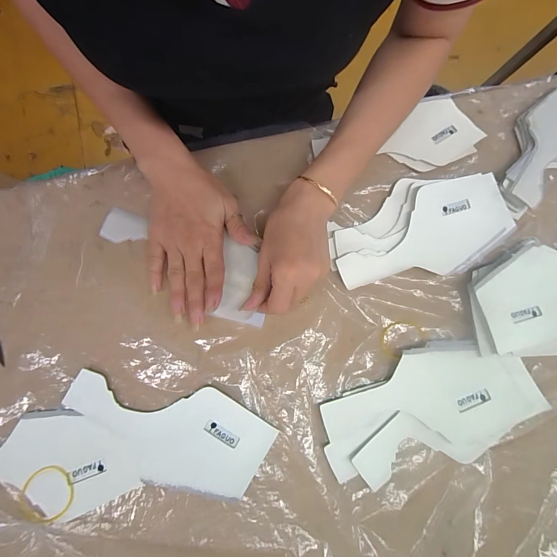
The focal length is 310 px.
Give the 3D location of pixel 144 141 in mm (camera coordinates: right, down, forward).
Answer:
(-129, -131, 293)

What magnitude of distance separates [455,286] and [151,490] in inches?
14.26

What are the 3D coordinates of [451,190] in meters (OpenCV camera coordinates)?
(0.193, -0.098, 0.345)

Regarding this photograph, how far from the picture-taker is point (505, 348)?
0.299 meters

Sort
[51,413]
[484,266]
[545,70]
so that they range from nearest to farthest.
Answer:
1. [51,413]
2. [484,266]
3. [545,70]

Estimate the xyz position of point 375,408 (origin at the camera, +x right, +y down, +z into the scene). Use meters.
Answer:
(0.095, 0.128, 0.299)

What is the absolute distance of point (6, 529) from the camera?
9.93 inches

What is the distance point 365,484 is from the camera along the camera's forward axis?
283 mm

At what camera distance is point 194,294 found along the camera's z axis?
0.304 metres

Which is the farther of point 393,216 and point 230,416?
point 393,216

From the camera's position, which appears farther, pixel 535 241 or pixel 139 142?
pixel 535 241

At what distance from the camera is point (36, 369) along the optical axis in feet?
0.952

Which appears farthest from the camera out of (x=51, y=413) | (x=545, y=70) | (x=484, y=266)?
(x=545, y=70)

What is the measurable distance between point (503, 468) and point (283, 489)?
212mm

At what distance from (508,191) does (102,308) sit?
0.460m

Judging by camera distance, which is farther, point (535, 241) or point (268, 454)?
point (535, 241)

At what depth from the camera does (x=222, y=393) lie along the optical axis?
0.960 ft

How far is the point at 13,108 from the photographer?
1.151 m

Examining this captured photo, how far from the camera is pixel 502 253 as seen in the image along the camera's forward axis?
13.35 inches

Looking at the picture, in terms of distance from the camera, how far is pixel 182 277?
30.5cm

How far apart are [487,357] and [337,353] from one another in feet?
0.490

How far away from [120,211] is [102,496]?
0.903 feet

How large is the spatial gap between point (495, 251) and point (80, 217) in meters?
0.453
